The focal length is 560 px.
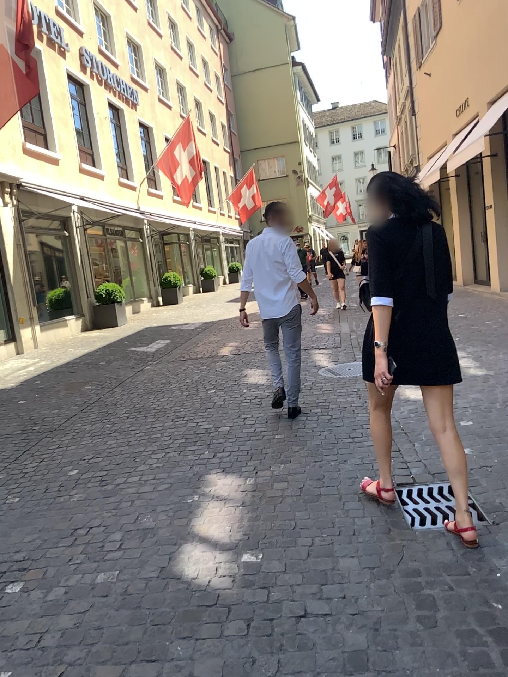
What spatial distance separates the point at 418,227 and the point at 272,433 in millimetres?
2252

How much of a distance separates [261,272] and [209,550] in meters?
2.39

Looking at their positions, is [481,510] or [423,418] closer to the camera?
[481,510]

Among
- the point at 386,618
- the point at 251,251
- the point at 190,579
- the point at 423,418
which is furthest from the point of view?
the point at 251,251

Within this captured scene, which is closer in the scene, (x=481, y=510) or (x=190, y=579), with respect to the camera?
(x=190, y=579)

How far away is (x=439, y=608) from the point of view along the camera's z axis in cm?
207

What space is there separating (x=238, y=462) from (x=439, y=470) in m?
1.28

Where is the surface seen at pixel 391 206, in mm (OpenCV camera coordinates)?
(610, -582, 2523)

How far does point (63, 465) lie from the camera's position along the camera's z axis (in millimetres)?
4246

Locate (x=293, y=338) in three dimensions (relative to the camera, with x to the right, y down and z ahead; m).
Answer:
(0.31, 0.02, 4.55)

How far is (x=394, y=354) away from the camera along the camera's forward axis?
8.37 feet

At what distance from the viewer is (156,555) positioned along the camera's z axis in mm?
2652

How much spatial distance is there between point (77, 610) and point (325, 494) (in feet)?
4.73

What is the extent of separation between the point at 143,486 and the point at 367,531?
1510 mm

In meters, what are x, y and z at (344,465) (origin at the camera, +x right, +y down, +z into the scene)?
(0.57, 0.82, 3.59)

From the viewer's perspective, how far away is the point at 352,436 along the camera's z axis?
4.13 meters

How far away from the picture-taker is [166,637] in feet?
6.72

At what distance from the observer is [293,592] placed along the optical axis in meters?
2.25

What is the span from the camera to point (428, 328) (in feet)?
8.26

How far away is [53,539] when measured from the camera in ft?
9.81

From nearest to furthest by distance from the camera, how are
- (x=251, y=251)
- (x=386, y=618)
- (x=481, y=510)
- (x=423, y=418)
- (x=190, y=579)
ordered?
1. (x=386, y=618)
2. (x=190, y=579)
3. (x=481, y=510)
4. (x=423, y=418)
5. (x=251, y=251)

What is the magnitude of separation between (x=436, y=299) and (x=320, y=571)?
1301 mm
